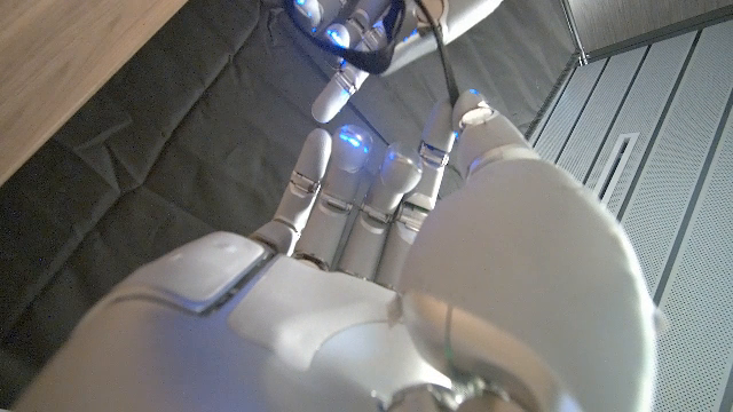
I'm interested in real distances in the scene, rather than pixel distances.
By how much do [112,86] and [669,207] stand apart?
1899 mm

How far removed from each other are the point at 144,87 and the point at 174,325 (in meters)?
0.56

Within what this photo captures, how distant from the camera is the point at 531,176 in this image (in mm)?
65

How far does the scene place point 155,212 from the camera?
1.511 feet

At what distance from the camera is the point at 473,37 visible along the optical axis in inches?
29.42

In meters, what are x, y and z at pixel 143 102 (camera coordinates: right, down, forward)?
(-0.391, -0.179, 0.438)

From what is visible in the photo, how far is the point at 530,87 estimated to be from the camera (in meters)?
0.89

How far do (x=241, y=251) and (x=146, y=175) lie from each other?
0.53 meters

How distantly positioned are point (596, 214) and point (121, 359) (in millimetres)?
100

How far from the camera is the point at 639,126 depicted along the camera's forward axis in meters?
1.42

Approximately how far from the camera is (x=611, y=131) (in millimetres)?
1522

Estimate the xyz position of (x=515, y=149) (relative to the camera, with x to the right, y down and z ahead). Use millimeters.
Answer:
(48, -20, 83)

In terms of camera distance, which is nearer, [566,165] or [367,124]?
[367,124]

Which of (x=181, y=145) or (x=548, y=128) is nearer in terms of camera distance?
(x=181, y=145)

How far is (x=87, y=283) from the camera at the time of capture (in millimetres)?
429

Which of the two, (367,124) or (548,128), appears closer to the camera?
(367,124)

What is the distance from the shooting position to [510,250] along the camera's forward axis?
55mm
